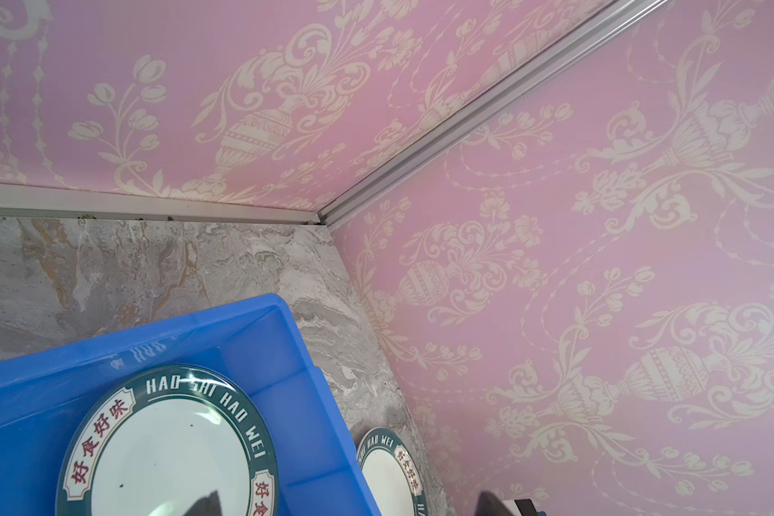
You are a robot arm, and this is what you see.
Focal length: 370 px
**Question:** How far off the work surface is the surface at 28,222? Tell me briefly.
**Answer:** The surface at 28,222 is 0.0 centimetres above the work surface.

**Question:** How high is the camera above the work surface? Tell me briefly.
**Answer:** The lens's height over the work surface is 31.8 centimetres.

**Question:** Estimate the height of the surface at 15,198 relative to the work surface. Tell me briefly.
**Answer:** The surface at 15,198 is 0.0 centimetres above the work surface.

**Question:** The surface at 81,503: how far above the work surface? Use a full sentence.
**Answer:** Relative to the work surface, the height of the surface at 81,503 is 2.6 centimetres.

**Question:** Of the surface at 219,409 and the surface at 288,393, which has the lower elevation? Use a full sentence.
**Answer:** Of the surface at 219,409 and the surface at 288,393, the surface at 219,409 is lower.

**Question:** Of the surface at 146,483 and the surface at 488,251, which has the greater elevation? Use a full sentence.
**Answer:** Of the surface at 146,483 and the surface at 488,251, the surface at 488,251 is higher.

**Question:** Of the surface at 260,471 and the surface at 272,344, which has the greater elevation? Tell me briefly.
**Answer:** The one that's higher is the surface at 272,344.

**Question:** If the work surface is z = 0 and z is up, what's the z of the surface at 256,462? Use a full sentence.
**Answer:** Relative to the work surface, the height of the surface at 256,462 is 2.7 centimetres.

